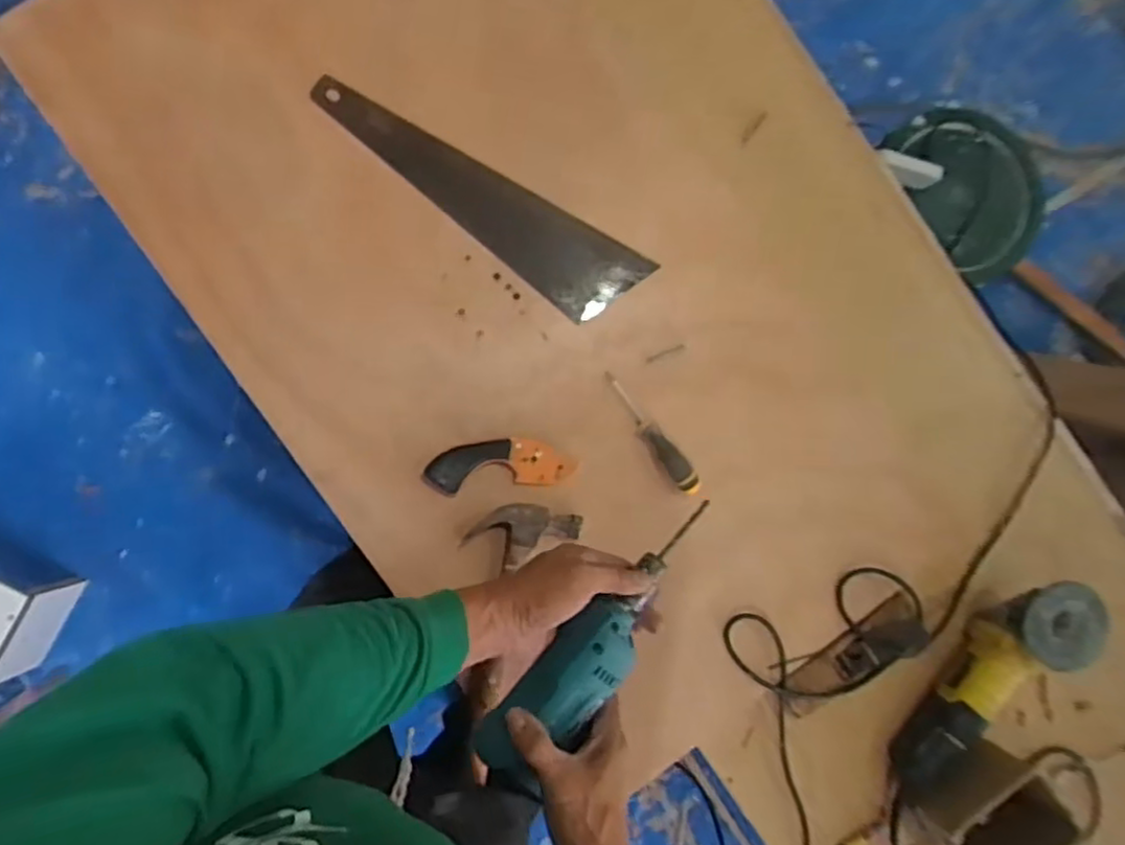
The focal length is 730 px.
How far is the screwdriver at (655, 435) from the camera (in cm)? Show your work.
Opposite edges: (604, 375), (697, 491)
Real size across the view ≈ 17.1 cm
Apparent size = √((697 − 604)² + (491 − 375)²) = 149 px
Depth = focal length × real size / apparent size = 730 × 17.1 / 149 = 83.8 cm
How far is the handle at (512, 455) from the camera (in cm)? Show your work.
Opposite edges: (422, 477), (574, 462)
Real size across the view ≈ 17.3 cm
Apparent size = √((574 − 422)² + (477 − 462)²) = 153 px
Depth = focal length × real size / apparent size = 730 × 17.3 / 153 = 82.5 cm
